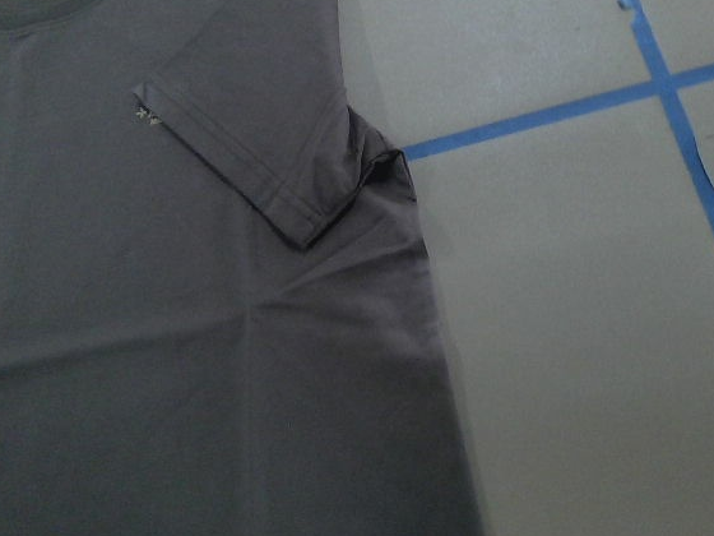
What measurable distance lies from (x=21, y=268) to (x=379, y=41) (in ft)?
0.904

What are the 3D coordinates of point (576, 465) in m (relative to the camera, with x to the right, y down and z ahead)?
(0.107, 0.096, 0.286)

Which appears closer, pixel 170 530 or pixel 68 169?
pixel 170 530

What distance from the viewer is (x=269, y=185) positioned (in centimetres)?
36.4

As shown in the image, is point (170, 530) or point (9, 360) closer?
point (170, 530)

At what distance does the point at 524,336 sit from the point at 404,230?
8.8cm

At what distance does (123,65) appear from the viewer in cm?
42.0

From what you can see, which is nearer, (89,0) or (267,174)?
(267,174)

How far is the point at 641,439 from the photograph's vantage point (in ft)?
0.923

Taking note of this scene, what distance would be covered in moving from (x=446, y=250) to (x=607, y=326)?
93mm

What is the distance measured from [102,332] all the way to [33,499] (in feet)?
0.329

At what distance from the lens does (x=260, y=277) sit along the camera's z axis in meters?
0.350

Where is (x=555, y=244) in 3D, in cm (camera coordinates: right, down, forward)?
(10.7, -1.3, 31.5)

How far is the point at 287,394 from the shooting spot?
0.327 meters

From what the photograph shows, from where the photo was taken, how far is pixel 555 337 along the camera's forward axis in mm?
303

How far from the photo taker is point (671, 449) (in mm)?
277

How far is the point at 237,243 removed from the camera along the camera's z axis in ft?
1.180

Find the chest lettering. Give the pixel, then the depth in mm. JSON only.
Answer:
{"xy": [144, 115], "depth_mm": 404}
